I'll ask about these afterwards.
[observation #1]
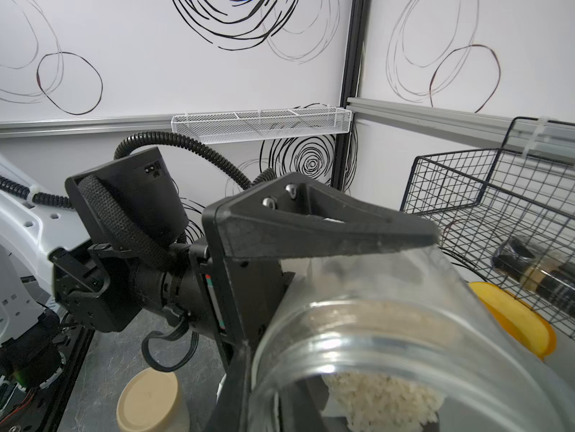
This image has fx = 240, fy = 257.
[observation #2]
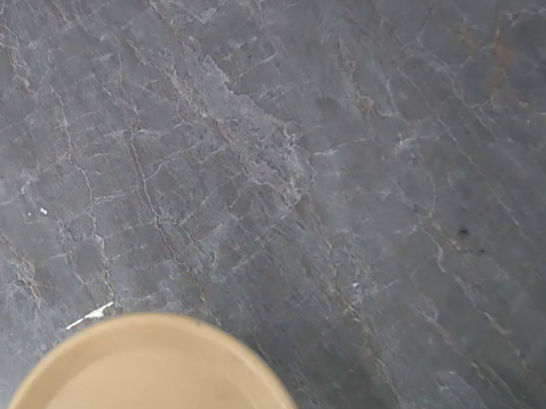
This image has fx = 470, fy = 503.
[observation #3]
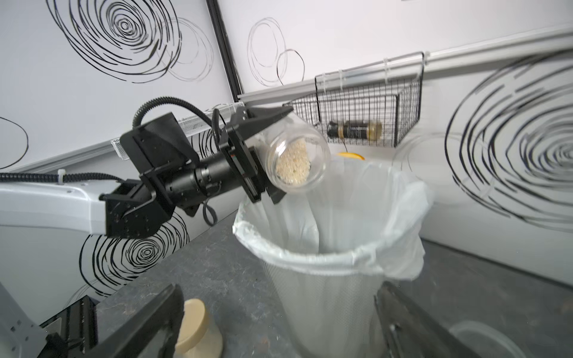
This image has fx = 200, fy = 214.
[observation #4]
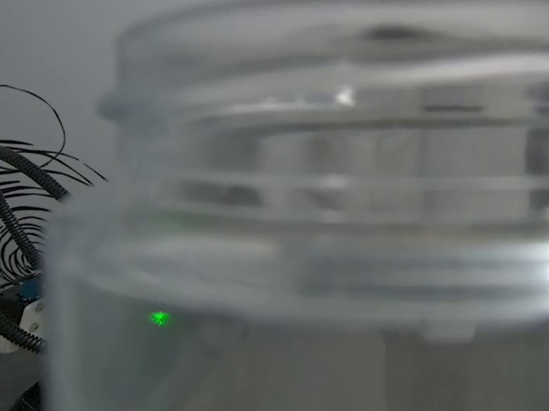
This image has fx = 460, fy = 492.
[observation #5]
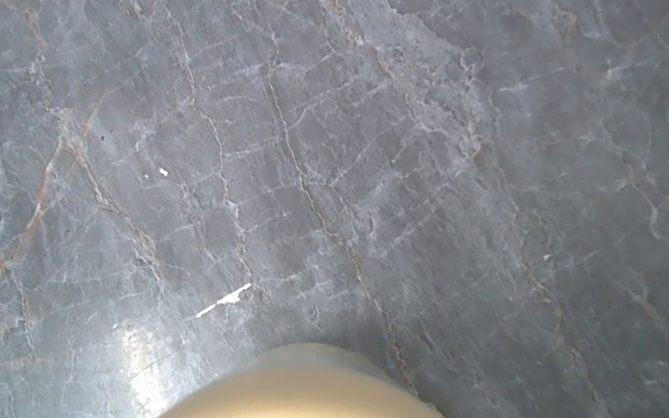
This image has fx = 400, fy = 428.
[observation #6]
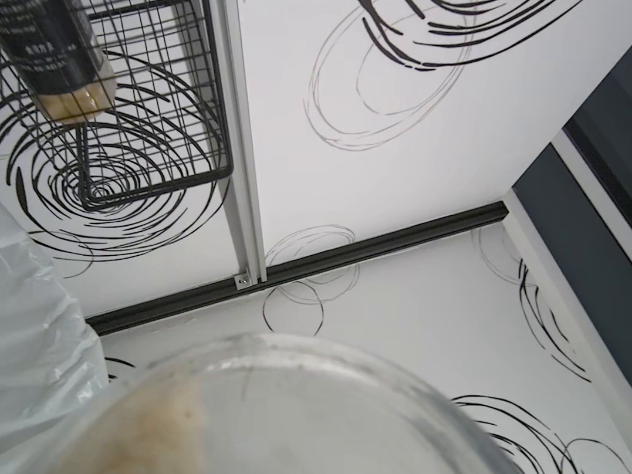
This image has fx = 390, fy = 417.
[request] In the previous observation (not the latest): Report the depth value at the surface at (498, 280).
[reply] roughly 0.166 m
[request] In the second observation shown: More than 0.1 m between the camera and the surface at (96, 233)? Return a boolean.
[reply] true
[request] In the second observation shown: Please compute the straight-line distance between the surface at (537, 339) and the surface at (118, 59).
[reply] roughly 0.253 m
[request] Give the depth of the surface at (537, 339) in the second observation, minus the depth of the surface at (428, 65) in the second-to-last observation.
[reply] 0.071 m
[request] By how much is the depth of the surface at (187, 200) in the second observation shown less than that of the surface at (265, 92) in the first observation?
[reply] 0.388 m
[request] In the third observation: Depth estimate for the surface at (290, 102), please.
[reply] roughly 0.706 m
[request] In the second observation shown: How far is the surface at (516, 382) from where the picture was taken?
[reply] roughly 0.249 m
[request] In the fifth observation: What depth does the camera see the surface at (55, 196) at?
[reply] roughly 0.170 m
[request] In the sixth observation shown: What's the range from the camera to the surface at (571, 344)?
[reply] roughly 0.770 m
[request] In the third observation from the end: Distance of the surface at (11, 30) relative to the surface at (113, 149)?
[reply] roughly 0.188 m
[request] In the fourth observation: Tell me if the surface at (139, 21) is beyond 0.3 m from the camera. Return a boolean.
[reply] true
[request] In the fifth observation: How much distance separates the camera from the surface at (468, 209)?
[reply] roughly 0.173 m
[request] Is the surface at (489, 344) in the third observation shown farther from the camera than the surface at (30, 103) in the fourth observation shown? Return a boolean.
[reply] false
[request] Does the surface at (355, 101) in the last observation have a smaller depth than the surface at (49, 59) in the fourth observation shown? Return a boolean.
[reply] true
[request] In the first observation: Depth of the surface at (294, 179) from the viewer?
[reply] roughly 0.135 m
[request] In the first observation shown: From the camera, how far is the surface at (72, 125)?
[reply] roughly 0.502 m
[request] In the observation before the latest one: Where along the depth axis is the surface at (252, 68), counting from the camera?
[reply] roughly 0.186 m
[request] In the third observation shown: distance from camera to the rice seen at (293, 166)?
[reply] roughly 0.249 m
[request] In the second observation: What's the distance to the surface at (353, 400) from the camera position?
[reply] roughly 0.229 m
